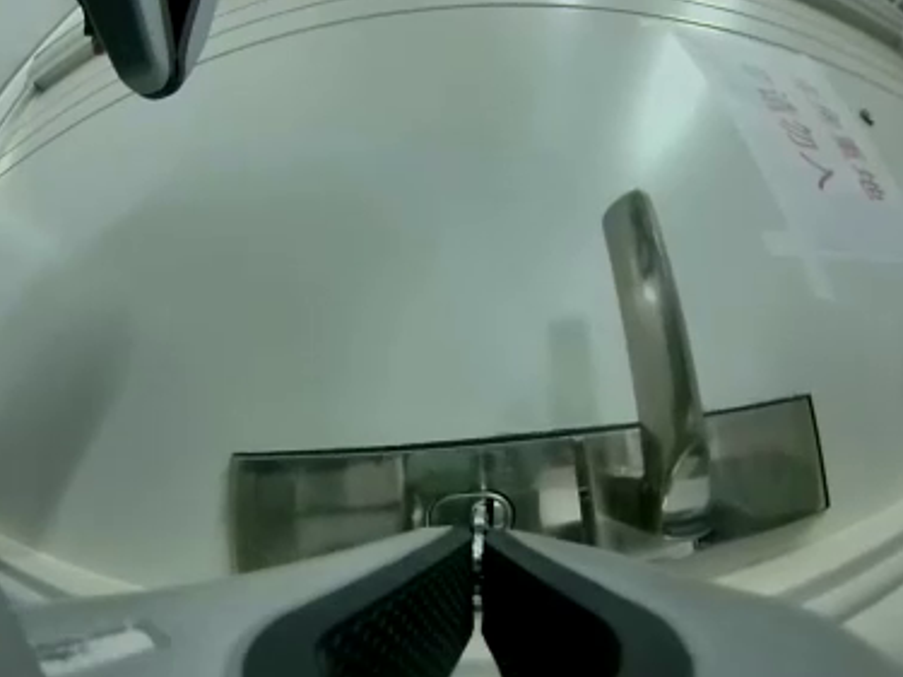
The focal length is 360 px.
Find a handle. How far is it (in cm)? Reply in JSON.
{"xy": [651, 340], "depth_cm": 12.4}
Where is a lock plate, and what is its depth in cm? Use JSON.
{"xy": [311, 495], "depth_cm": 15.9}
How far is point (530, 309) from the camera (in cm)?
19.5
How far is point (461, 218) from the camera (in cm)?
21.6
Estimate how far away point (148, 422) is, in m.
0.175
